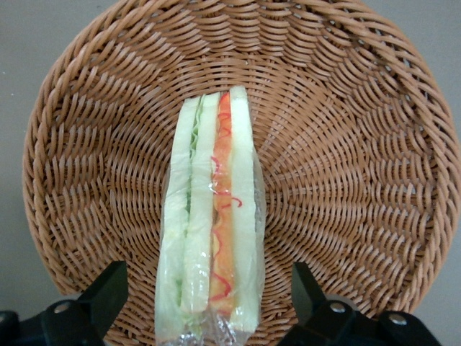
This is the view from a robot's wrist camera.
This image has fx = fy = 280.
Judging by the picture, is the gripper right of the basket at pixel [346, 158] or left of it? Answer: left
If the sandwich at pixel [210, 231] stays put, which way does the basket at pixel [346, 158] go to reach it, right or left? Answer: left
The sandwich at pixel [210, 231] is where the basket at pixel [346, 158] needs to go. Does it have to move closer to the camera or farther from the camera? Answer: closer
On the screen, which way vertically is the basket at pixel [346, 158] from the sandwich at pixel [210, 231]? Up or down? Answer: up
